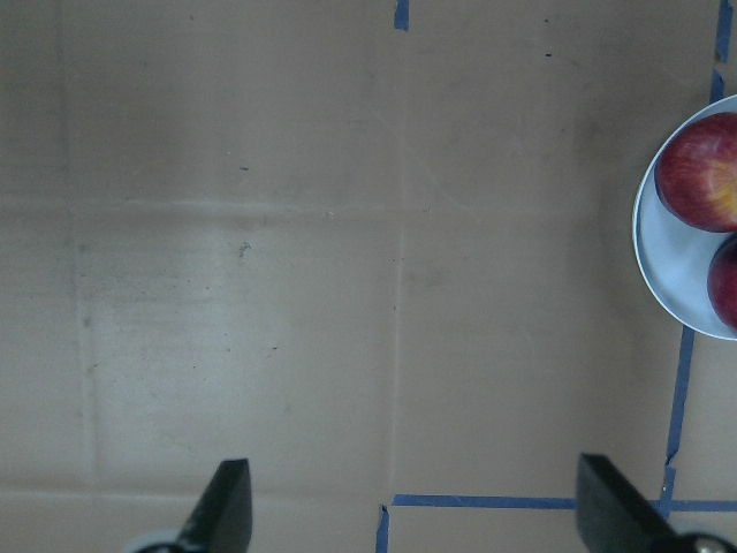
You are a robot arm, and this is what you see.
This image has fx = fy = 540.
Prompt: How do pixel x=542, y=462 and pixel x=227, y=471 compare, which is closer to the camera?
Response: Pixel x=227, y=471.

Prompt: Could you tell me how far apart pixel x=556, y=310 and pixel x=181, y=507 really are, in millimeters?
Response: 347 mm.

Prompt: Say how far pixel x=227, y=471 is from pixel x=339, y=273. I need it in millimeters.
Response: 282 mm.

